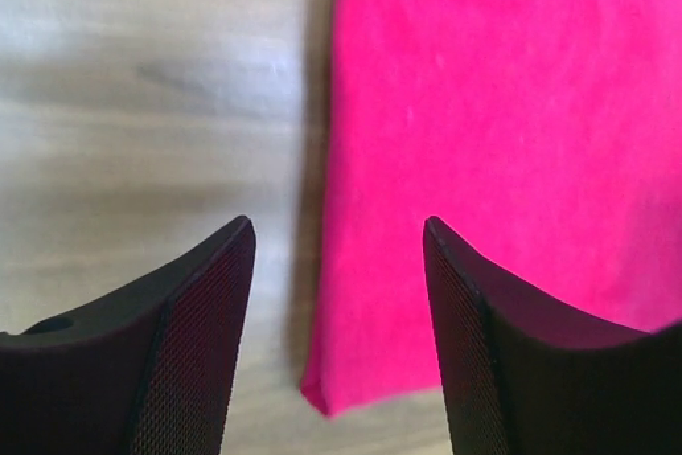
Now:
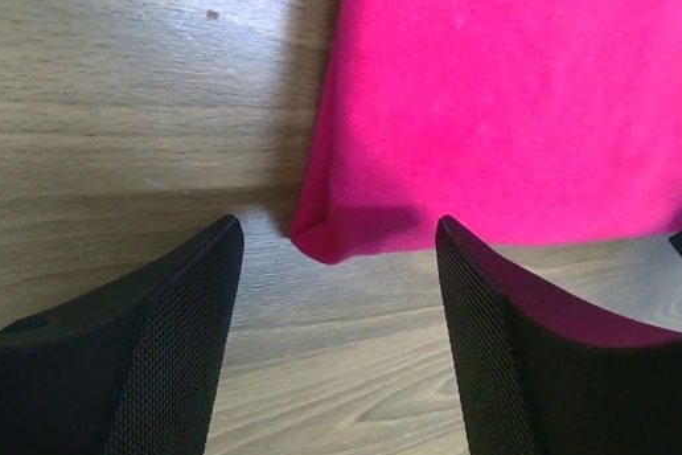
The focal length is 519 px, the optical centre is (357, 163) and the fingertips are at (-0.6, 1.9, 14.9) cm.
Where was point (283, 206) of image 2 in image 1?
[297, 371]
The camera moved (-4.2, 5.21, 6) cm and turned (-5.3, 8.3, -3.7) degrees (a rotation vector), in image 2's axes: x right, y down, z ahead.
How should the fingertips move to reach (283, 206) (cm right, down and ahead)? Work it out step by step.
Match in image 1: (297, 371)
Lens distortion: small
With the camera's turn undone = (297, 371) rotated by (5.3, -8.3, 3.7) degrees = (210, 316)
Disparity in y = 316 - 206 = 110 px
Pixels from centre = 316 - 163 = 153 px
Depth = (focal length * move down - pixels from centre * move ahead) / disparity = (519 * 5.21 - 153 * 6) / 110 = (2703.99 - 918) / 110 = 1785.99 / 110 = 16.2 cm
Right of the camera = (x - centre x) * depth / focal length = (283 - 357) * 16.2 / 519 = -2.3 cm
Down from the camera = (y - centre y) * depth / focal length = (206 - 163) * 16.2 / 519 = 1.3 cm
Offset = (right, down, depth) - fingertips = (-2.3, 1.3, 16.2) - (-0.6, 1.9, 14.9) = (-1.7, -0.6, 1.3) cm
Would closing now pinch that exact spot? maybe
